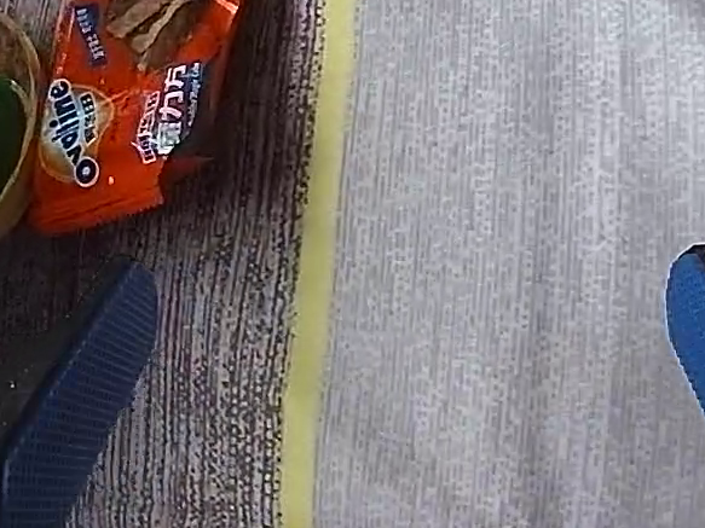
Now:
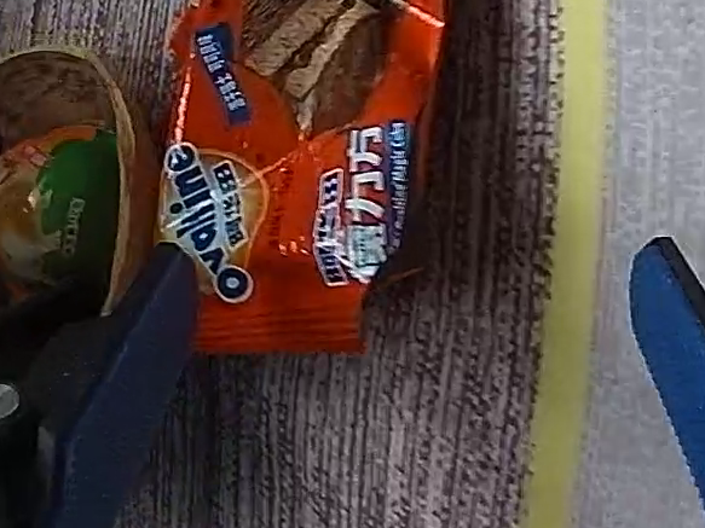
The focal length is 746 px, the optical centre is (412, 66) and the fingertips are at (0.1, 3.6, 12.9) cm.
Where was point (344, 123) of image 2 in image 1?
[164, 64]
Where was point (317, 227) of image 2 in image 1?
[140, 127]
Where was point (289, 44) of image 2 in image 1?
[137, 18]
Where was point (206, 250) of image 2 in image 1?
[70, 148]
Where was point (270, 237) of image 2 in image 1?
[111, 136]
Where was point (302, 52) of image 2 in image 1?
[145, 24]
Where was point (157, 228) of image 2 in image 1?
[41, 136]
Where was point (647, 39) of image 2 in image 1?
[381, 22]
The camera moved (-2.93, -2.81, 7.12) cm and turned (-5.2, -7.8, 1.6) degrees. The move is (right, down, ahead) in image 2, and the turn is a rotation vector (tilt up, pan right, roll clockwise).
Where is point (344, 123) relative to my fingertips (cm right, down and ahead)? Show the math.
Match in image 1: (164, 64)
Lens distortion: small
With the camera's turn undone = (164, 64) rotated by (5.2, 7.8, -1.6) degrees = (271, 3)
Parallax in y = 3 - 123 = -120 px
Pixels from centre = 3 - 66 = -63 px
Depth = (focal length · move down - pixels from centre · move ahead) / parallax = (746 · (-2.81) - (-63) · 7.12) / (-120) = (-2096.26 - (-448.56)) / (-120) = -1647.7 / (-120) = 13.7 cm
Right of the camera = (x - centre x) · depth / focal length = (344 - 412) · 13.7 / 746 = -1.2 cm
Down from the camera = (y - centre y) · depth / focal length = (123 - 66) · 13.7 / 746 = 1.0 cm
Offset = (right, down, depth) - fingertips = (-1.2, 1.0, 13.7) - (0.1, 3.6, 12.9) = (-1.3, -2.6, 0.8) cm
Would the fingertips close on that exact spot? no
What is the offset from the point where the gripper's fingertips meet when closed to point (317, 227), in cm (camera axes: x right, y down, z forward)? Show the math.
Match in image 1: (140, 127)
Lens distortion: small
With the camera's turn undone = (140, 127) rotated by (5.2, 7.8, -1.6) degrees = (252, 64)
Parallax in y = 64 - 227 = -163 px
Pixels from centre = 64 - 66 = -2 px
Depth = (focal length · move down - pixels from centre · move ahead) / parallax = (746 · (-2.81) - (-2) · 7.12) / (-163) = (-2096.26 - (-14.24)) / (-163) = -2082.02 / (-163) = 12.8 cm
Right of the camera = (x - centre x) · depth / focal length = (317 - 412) · 12.8 / 746 = -1.6 cm
Down from the camera = (y - centre y) · depth / focal length = (227 - 66) · 12.8 / 746 = 2.8 cm
Offset = (right, down, depth) - fingertips = (-1.6, 2.8, 12.8) - (0.1, 3.6, 12.9) = (-1.7, -0.8, -0.1) cm
Would the fingertips close on that exact spot? yes
